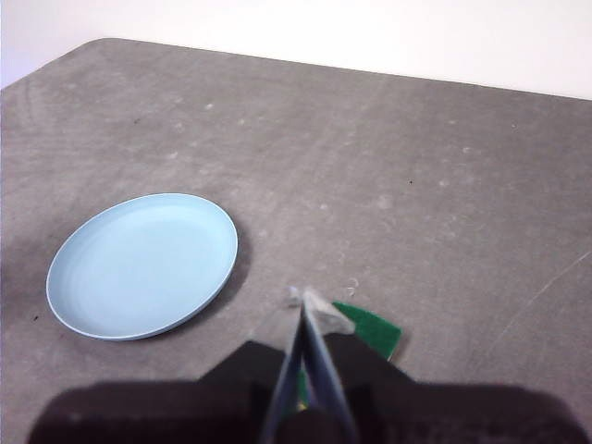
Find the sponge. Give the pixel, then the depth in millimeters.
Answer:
[368,329], 367 millimeters

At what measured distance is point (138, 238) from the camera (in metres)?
0.496

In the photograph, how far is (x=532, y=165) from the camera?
56.1cm

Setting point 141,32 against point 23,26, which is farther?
point 23,26

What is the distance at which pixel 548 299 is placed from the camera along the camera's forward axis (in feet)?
1.362

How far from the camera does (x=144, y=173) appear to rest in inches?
23.58

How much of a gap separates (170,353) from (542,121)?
1.986 ft

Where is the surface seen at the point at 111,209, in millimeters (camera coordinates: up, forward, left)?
(14, 512, 234)

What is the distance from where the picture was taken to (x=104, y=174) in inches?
23.70

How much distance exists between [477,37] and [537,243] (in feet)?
1.229

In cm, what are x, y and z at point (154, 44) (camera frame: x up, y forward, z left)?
(39.2, 93.3, 33.0)

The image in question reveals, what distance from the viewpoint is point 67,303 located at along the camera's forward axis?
0.426 metres

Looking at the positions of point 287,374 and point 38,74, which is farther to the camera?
point 38,74

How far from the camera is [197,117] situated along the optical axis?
70.2cm

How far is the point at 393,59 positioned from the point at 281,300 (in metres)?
0.517

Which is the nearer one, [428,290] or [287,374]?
[287,374]

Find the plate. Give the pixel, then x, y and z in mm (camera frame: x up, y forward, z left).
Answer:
[141, 265], at (-50, 469, 181)

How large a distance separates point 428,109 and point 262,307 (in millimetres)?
438

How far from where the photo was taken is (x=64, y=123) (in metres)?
0.709
